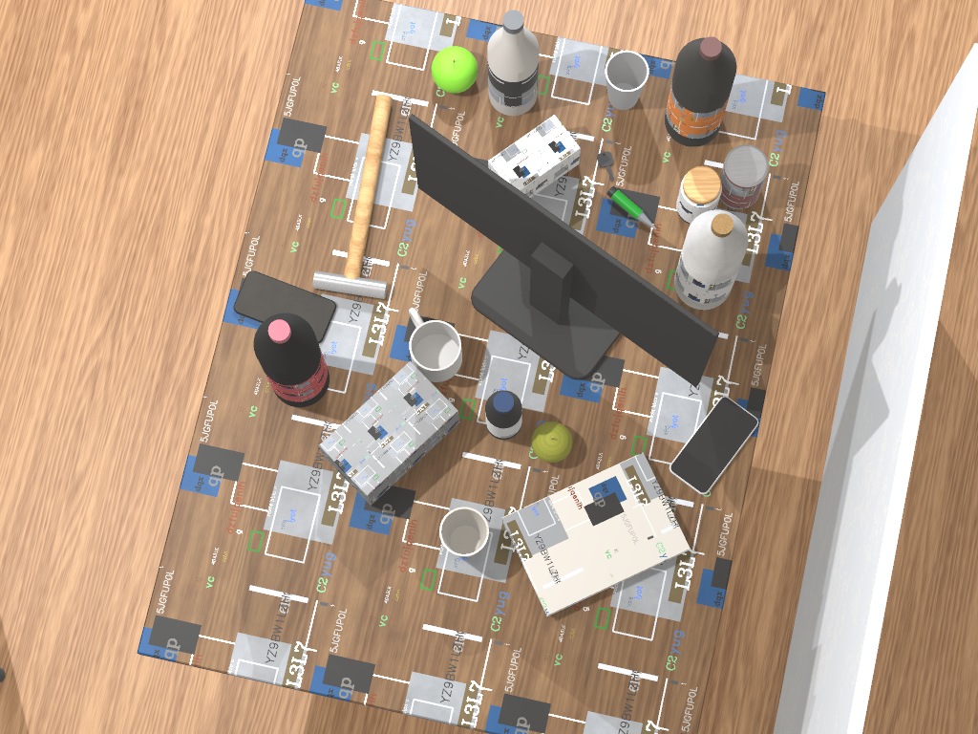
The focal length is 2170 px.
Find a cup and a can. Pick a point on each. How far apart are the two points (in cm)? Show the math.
Cup: pixel (626, 78), depth ≈ 334.7 cm
Can: pixel (743, 176), depth ≈ 320.3 cm
Offset across the image ≈ 23.2 cm
Depth offset = 334.7 - 320.3 = 14.4 cm
Straight-line distance = sqrt(offset across the image^2 + depth offset^2) = sqrt(23.2^2 + 14.4^2) = 27.3 cm
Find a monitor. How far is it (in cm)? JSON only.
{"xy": [564, 273], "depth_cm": 301.0}
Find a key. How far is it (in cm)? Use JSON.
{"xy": [605, 161], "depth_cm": 333.5}
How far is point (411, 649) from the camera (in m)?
3.177
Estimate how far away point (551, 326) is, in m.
3.272
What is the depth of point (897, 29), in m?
4.046
